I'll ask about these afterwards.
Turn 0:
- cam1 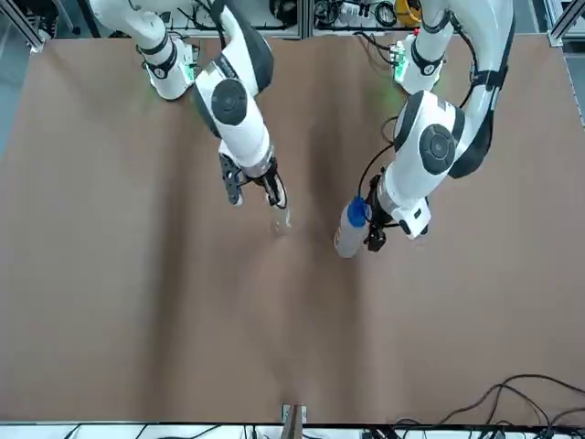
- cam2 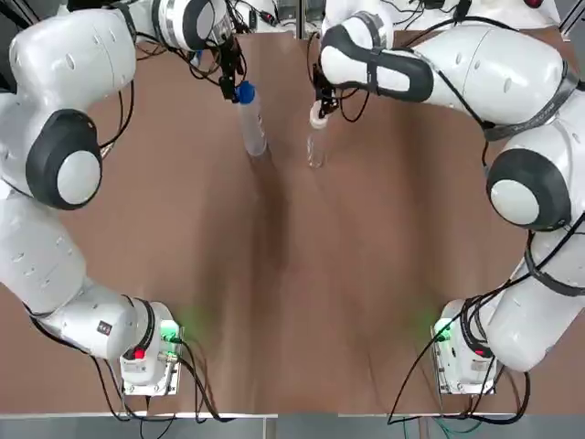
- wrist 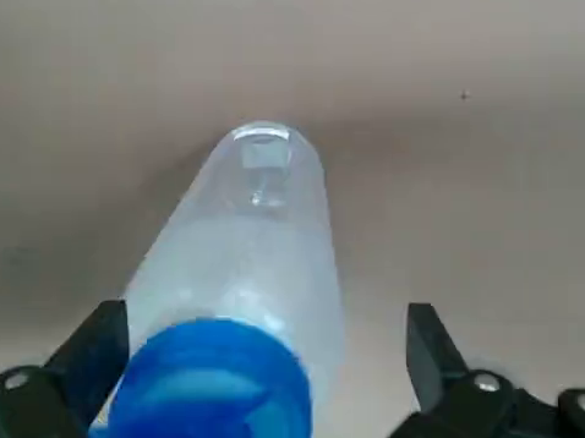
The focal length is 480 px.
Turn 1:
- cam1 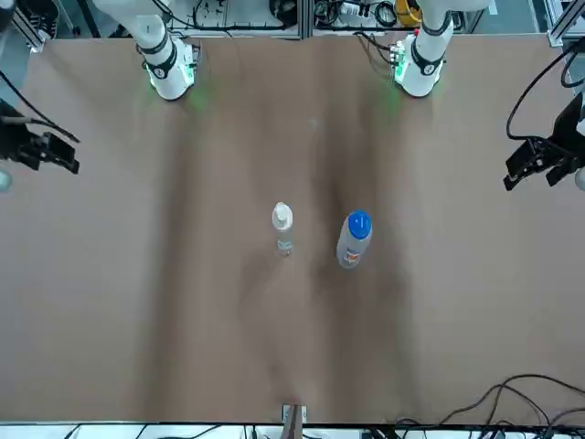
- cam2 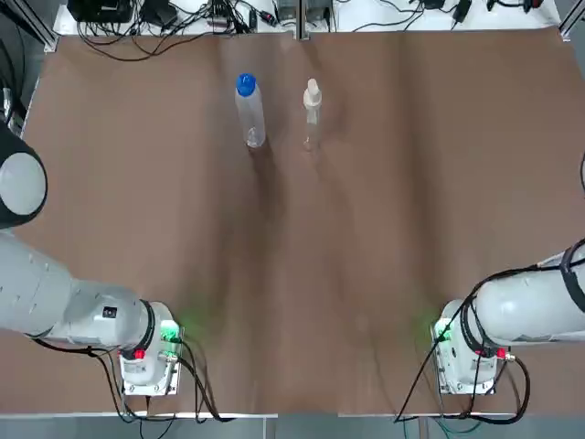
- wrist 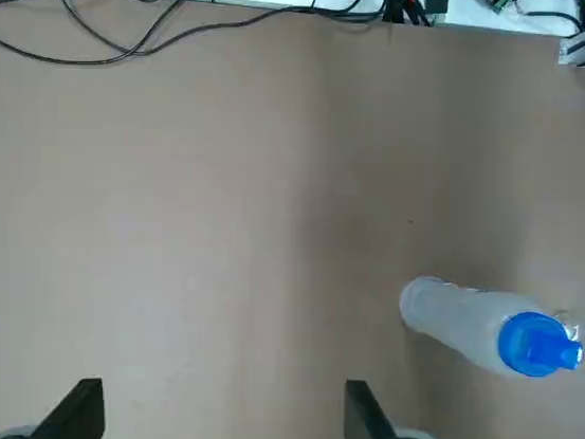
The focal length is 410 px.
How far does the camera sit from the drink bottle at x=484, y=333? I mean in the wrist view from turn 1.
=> ~43.0 cm
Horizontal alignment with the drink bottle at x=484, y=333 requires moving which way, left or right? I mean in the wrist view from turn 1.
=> Right
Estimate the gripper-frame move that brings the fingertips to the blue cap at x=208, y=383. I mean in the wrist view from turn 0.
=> Left: 1.5 cm, down: 0.9 cm, back: 2.8 cm
